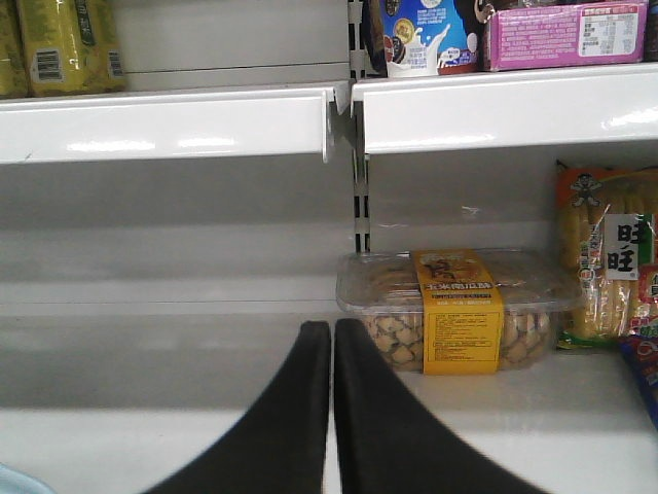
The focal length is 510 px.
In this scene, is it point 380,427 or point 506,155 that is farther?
point 506,155

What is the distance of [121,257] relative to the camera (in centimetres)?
68.6

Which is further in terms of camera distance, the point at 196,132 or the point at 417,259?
the point at 417,259

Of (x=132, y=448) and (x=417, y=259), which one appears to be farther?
(x=417, y=259)

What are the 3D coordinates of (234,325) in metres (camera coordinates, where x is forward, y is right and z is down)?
(0.662, -0.124, 0.125)

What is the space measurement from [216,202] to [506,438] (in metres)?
0.420

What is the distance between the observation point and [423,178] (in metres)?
0.608

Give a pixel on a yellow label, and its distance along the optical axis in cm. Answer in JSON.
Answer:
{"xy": [452, 310], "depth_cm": 48.0}

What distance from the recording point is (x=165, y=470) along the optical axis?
424mm

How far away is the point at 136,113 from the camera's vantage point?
0.859 feet

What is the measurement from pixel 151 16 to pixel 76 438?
0.450 meters

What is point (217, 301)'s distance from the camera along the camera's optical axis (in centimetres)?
69.1

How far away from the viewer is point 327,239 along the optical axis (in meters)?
0.647

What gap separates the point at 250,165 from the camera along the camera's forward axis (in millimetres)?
626

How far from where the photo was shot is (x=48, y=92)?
488 millimetres

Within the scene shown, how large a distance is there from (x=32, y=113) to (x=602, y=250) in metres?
0.529

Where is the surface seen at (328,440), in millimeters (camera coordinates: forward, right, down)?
(97, 0, 40)

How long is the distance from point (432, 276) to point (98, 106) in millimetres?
368
